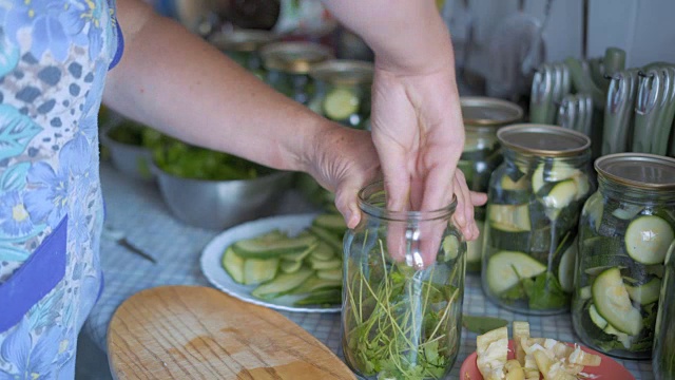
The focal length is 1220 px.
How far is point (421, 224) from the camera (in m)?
1.054
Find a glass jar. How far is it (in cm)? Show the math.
Position in the image: (535, 217)
Edges: (522, 312), (547, 127)
Span in pixels = sqrt((547 - 522)**2 + (312 - 127)**2) = 187 px
Physical span ~ 18.2 cm
Depth = focal length * physical span / span in pixels = 1220 * 18.2 / 187 = 118.7 cm
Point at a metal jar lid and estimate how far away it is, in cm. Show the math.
Position in the image: (543, 140)
Edges: (497, 135), (590, 145)
Span in pixels = sqrt((590 - 497)**2 + (145 - 135)**2) = 94 px
Physical span ~ 9.1 cm
Depth = focal length * physical span / span in pixels = 1220 * 9.1 / 94 = 118.1 cm
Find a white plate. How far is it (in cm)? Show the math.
Position in the image: (250, 232)
Edges: (205, 248), (340, 306)
Span in pixels = sqrt((340 - 205)**2 + (306 - 248)**2) = 147 px
Physical span ~ 16.1 cm
Depth = focal length * physical span / span in pixels = 1220 * 16.1 / 147 = 133.6 cm
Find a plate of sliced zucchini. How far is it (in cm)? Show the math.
Position in the image: (281, 262)
Edges: (201, 262), (341, 262)
Span in pixels = 341 - 201 = 140 px
Physical span ~ 14.7 cm
Depth = focal length * physical span / span in pixels = 1220 * 14.7 / 140 = 128.1 cm
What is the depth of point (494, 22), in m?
1.544
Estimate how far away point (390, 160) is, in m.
1.058
